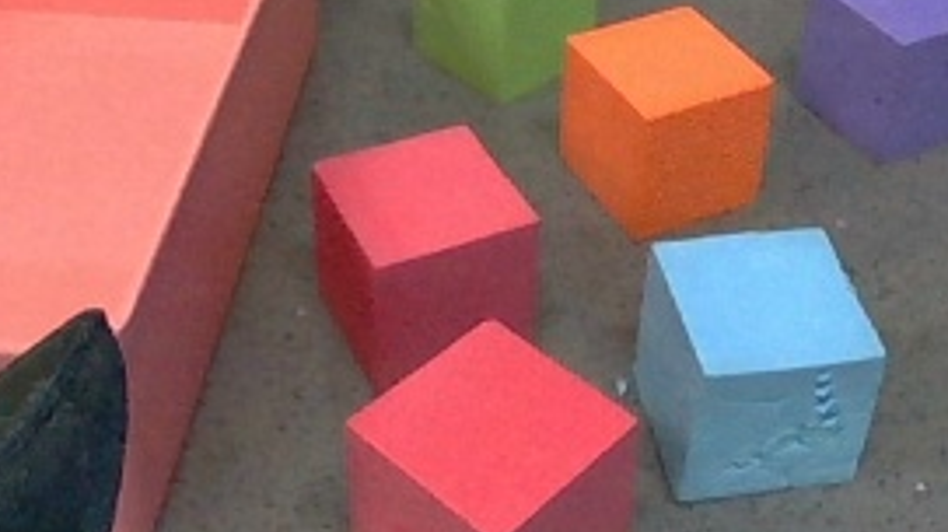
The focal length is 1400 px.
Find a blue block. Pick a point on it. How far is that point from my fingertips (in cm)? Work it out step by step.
Where the fingertips would meet: pixel (690, 406), depth ~ 10.2 cm
Blue block: pixel (760, 362), depth ~ 41.5 cm
Forward = object depth - fingertip depth = 41.5 - 10.2 = 31.3 cm
Right of the fingertips ~ 4.8 cm
Down from the fingertips ~ 5.3 cm
Distance = sqrt(forward**2 + right**2 + down**2) = sqrt(31.3**2 + 4.8**2 + 5.3**2) = 32.1 cm
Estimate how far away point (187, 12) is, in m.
0.658
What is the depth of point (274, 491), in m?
0.437
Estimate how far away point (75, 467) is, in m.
0.090
